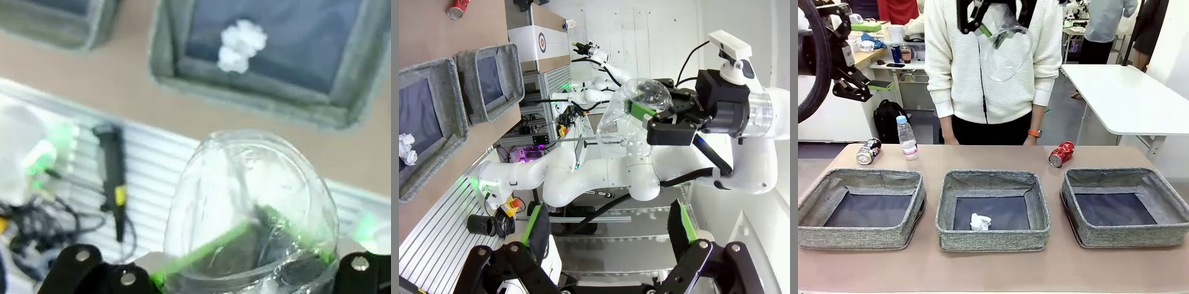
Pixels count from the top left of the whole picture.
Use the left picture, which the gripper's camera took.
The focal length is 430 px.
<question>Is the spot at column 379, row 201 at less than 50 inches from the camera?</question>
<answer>Yep.</answer>
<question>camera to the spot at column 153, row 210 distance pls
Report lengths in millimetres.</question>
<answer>883 millimetres.</answer>
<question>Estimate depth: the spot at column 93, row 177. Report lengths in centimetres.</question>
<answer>85.2 centimetres.</answer>
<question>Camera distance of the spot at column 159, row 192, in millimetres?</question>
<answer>863 millimetres.</answer>
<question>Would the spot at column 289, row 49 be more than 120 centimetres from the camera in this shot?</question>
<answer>Nope.</answer>
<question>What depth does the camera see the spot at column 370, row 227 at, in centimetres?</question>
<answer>81.5 centimetres.</answer>
